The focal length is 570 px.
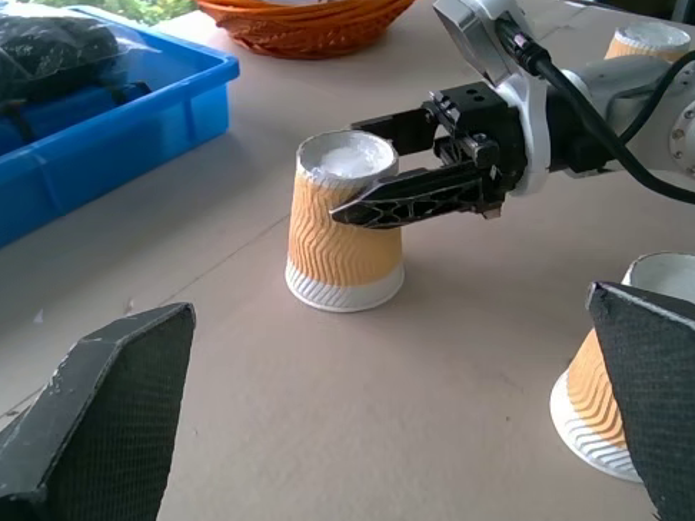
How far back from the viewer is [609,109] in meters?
0.29

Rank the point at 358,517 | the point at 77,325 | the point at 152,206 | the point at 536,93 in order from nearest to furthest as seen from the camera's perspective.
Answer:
the point at 358,517 < the point at 536,93 < the point at 77,325 < the point at 152,206

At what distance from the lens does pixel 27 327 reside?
32.8 cm

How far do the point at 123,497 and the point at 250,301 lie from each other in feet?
0.89

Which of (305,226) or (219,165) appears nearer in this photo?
(305,226)

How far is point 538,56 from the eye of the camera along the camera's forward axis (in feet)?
0.84

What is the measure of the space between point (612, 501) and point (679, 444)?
19.5 centimetres

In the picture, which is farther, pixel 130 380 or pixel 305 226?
pixel 305 226

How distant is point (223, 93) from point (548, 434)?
1.191ft

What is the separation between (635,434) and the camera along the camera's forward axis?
0.285 ft

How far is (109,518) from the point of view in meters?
0.07

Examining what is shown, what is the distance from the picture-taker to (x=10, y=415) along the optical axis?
11.13 inches

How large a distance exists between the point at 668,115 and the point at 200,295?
0.27 m

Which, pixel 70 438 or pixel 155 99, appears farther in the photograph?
pixel 155 99

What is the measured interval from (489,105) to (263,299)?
167mm

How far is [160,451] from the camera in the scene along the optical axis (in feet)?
0.27

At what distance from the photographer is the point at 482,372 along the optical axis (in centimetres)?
29.5

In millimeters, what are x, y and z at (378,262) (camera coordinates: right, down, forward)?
(17, 2, 319)

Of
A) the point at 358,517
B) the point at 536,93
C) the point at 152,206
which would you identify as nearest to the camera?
the point at 358,517

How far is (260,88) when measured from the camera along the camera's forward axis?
55.6 centimetres

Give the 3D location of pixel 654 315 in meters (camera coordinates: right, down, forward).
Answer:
(0.044, 0.008, 0.082)

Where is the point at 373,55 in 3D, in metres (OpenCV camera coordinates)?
(0.028, -0.218, 0.610)

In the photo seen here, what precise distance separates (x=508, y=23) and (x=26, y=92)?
0.33 meters
